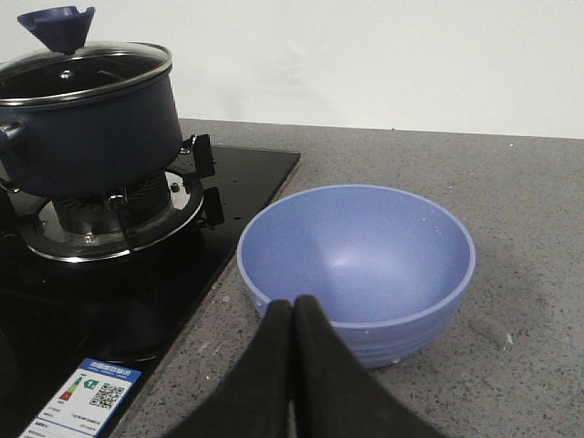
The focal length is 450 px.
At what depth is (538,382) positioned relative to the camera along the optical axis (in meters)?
0.276

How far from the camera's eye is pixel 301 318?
0.328 feet

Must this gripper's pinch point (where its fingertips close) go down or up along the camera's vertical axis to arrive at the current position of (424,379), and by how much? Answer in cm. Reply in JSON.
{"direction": "down", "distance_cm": 7.5}

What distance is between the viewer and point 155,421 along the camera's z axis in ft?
0.892

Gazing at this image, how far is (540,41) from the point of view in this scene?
526mm

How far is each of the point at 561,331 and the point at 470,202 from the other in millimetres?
175

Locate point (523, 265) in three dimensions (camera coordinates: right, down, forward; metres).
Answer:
(0.187, 0.046, 0.370)

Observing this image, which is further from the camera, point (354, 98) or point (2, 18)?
point (2, 18)

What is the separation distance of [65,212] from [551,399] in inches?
15.99

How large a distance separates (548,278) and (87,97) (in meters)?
0.381

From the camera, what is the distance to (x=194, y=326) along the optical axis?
1.100 ft

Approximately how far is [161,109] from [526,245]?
1.118ft

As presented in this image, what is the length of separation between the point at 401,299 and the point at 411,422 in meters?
0.272

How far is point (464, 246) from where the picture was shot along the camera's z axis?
281 mm

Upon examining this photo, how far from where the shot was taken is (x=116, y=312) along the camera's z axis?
1.145 ft

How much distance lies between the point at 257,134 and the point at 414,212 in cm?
35.8

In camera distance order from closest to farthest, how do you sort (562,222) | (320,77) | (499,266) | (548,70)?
(499,266) < (562,222) < (548,70) < (320,77)

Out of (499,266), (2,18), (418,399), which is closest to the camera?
(418,399)

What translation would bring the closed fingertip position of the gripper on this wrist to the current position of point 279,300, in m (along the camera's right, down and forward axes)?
(-0.005, -0.009, -0.005)

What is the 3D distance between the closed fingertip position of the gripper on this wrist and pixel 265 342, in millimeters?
29

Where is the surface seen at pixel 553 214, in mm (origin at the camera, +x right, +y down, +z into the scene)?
(245, 5, 428)

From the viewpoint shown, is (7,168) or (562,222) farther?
(562,222)

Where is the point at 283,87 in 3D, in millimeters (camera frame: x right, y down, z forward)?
(-18, -178, 651)

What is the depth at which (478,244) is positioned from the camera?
0.398 m

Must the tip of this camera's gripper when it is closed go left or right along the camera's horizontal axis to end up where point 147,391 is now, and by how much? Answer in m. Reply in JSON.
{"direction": "left", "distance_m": 0.096}

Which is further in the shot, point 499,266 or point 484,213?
point 484,213

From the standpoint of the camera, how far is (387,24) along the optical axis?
1.858ft
